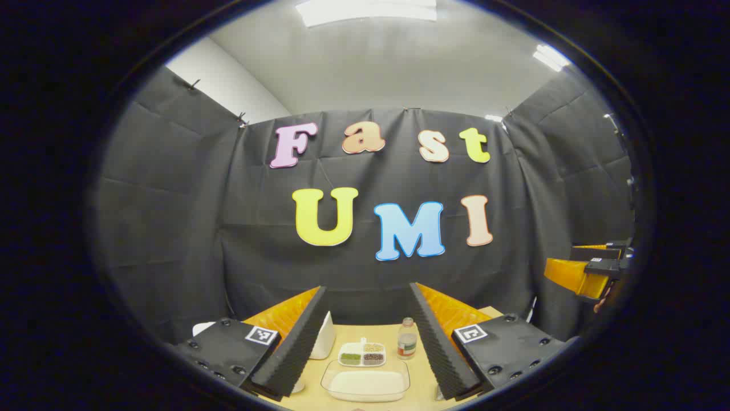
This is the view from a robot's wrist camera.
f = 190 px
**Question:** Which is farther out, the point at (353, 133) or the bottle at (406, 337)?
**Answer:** The point at (353, 133).

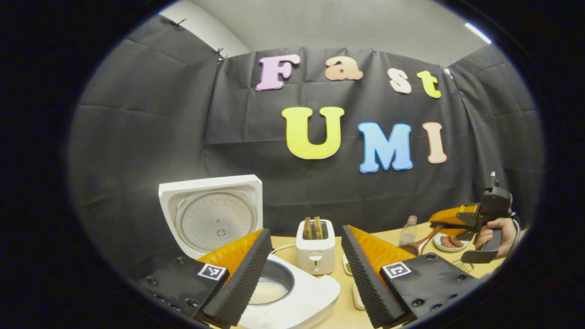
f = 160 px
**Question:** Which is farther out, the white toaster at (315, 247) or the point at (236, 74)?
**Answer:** The point at (236, 74).

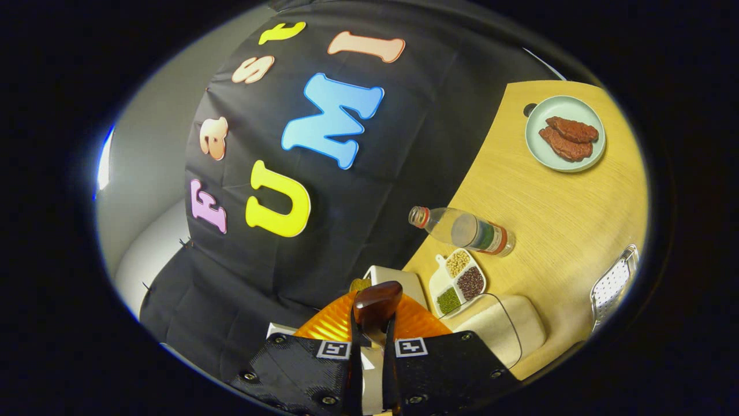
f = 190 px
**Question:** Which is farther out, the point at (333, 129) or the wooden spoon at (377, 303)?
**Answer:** The point at (333, 129).

